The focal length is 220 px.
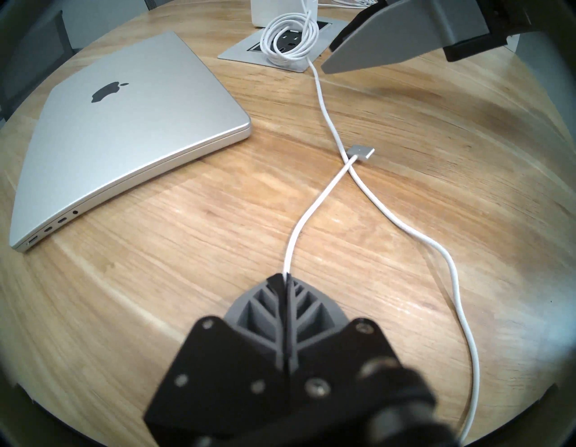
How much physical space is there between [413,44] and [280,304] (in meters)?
0.130

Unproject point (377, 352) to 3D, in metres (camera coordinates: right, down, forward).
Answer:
(0.028, 0.041, 0.063)

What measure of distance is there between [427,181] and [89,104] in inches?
13.19

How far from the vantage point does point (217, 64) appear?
0.805ft

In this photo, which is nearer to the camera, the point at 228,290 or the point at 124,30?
the point at 228,290

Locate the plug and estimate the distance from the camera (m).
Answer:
(361, 151), 0.164 m

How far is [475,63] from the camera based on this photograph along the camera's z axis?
11.78 inches

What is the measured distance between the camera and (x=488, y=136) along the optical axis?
19.1 centimetres

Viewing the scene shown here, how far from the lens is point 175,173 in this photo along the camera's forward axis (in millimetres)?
159

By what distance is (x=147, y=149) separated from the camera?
0.493 ft

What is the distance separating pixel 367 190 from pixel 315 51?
9.17 inches

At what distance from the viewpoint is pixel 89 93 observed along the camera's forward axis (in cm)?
20.1

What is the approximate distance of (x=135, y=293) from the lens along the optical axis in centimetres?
11.7

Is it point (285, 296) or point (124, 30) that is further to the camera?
point (124, 30)

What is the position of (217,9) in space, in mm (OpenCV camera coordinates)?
(-155, -480, 404)

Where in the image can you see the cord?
(312, 212)

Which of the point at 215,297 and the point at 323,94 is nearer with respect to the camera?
the point at 215,297

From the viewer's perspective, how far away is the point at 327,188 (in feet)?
0.502

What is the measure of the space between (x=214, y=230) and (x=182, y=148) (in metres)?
0.067
